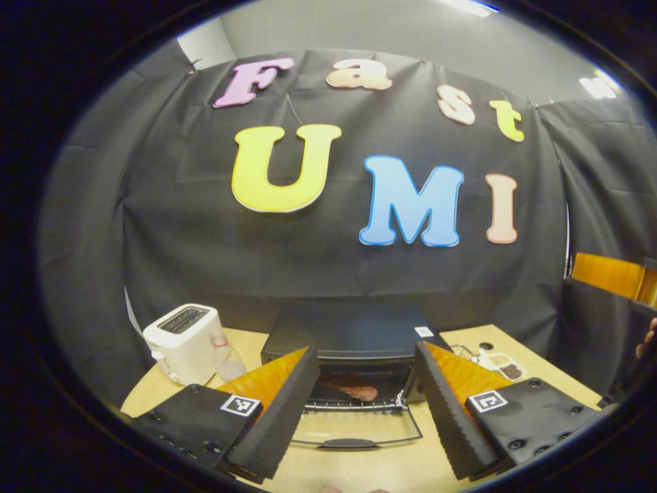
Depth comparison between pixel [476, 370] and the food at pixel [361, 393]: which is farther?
the food at pixel [361, 393]
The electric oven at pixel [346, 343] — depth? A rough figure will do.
36 centimeters
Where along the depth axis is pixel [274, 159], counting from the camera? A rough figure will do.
62 centimeters
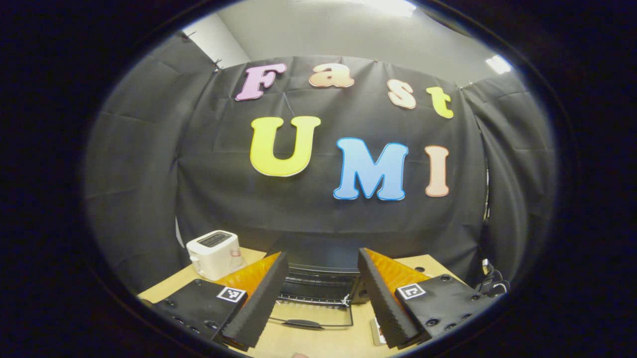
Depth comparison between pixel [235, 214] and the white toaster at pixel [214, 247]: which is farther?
pixel [235, 214]
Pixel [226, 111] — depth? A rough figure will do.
71 centimeters
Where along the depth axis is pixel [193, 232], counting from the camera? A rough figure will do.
74 centimeters
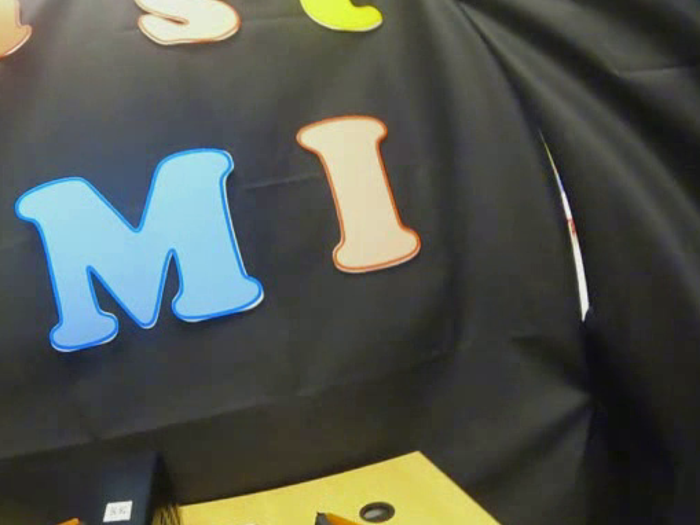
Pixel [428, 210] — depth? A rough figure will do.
78 centimeters
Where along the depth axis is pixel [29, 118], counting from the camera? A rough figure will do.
55 centimeters
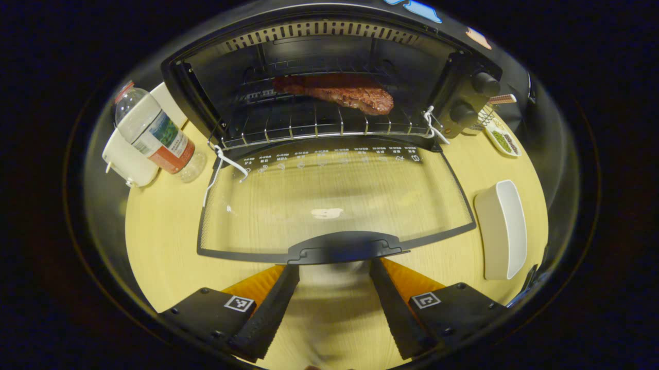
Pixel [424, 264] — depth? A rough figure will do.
14 centimeters
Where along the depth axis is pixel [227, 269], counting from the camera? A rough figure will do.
14 centimeters
